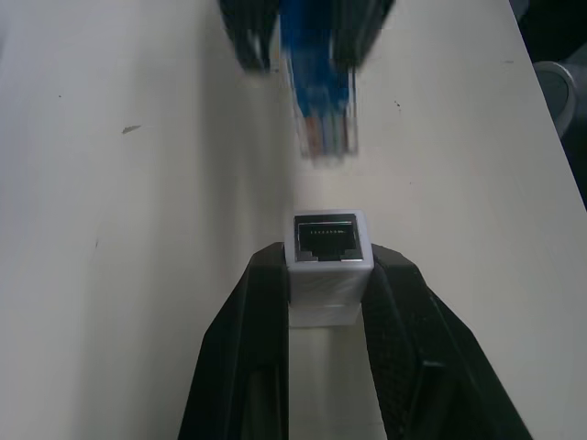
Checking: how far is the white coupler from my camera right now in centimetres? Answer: 8.1 cm
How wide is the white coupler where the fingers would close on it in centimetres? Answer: 1.9 cm
